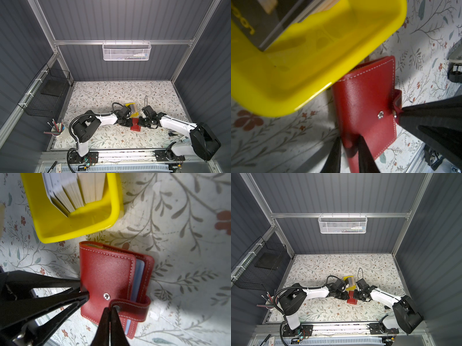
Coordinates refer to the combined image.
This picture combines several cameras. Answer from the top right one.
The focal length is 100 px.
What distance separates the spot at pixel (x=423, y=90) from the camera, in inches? The depth is 7.2 in.
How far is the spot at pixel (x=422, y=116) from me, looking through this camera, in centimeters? That's 7.6 cm.
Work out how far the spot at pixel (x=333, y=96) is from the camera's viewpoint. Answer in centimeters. I'd estimate 8.0 cm.
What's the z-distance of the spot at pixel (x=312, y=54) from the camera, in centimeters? I'd say 7.4 cm.
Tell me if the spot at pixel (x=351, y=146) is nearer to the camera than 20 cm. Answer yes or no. yes
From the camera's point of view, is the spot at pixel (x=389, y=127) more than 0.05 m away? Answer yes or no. yes
